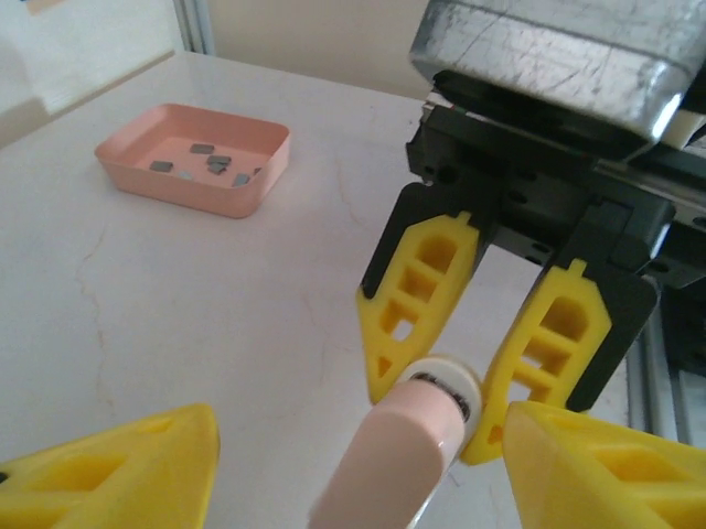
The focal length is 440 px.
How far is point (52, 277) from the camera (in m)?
0.386
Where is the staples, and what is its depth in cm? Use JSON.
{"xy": [211, 164], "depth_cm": 50.5}
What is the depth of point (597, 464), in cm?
6.4
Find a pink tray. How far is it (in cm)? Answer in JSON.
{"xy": [255, 182], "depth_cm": 43.3}
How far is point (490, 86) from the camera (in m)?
0.072
